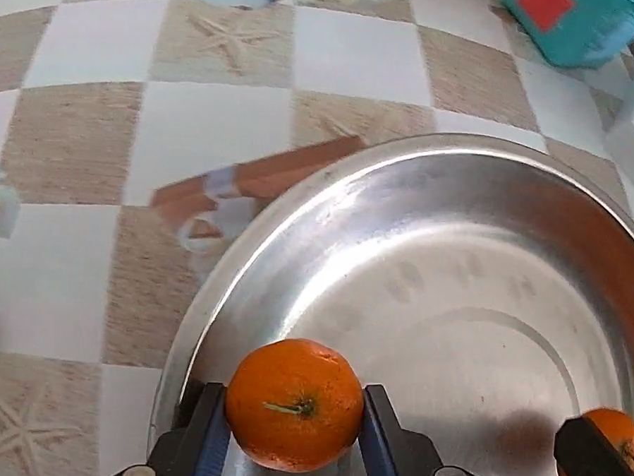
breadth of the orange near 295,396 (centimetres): 3.4
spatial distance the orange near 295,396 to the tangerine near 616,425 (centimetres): 12.0
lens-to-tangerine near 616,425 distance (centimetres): 11.7
